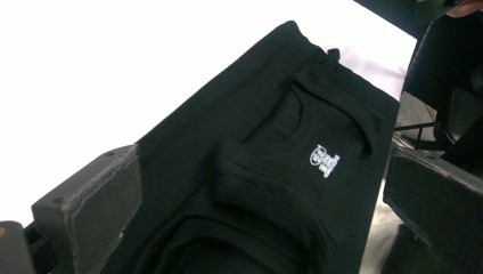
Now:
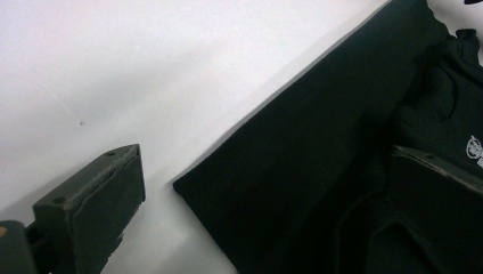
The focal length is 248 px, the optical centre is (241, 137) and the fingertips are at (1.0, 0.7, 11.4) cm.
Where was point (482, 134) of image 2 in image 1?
[329, 141]
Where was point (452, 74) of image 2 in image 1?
[300, 97]
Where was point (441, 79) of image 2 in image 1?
[286, 104]
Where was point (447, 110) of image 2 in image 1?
[287, 130]
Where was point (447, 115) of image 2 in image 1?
[288, 134]
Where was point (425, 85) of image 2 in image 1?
[274, 110]
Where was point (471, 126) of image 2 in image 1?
[316, 137]
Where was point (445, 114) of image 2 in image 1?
[286, 134]
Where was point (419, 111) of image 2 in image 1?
[256, 138]
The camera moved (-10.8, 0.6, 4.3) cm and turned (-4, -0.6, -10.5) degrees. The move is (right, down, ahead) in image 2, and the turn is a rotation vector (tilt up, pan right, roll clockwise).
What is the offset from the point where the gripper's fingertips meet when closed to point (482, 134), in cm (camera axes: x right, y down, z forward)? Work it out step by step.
In image 1: (329, 141)
Lens distortion: small
With the camera's turn undone = (329, 141) rotated by (4, 0.6, 10.5) degrees = (331, 140)
Parallax in x = 331 - 482 = -151 px
Pixels from centre = 331 - 241 = 90 px
Depth = (focal length * move right - pixels from centre * move ahead) / parallax = (248 * (-10.8) - 90 * 4.3) / (-151) = (-2678.4 - 387) / (-151) = -3065.4 / (-151) = 20.3 cm
Right of the camera: about 19.9 cm
Down from the camera: about -0.3 cm
From the fingertips = (right, down, depth) - fingertips = (19.9, -0.3, 20.3) - (1.0, 0.7, 11.4) = (18.9, -1.0, 8.9) cm
Between the fingers? no
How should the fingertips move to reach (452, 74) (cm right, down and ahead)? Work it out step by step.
In image 1: (300, 97)
Lens distortion: small
With the camera's turn undone = (300, 97) rotated by (4, 0.6, 10.5) degrees = (311, 91)
Parallax in x = 311 - 452 = -141 px
Pixels from centre = 311 - 241 = 70 px
Depth = (focal length * move right - pixels from centre * move ahead) / parallax = (248 * (-10.8) - 70 * 4.3) / (-141) = (-2678.4 - 301) / (-141) = -2979.4 / (-141) = 21.1 cm
Right of the camera: about 18.2 cm
Down from the camera: about -5.4 cm
From the fingertips = (right, down, depth) - fingertips = (18.2, -5.4, 21.1) - (1.0, 0.7, 11.4) = (17.2, -6.1, 9.7) cm
Between the fingers? no
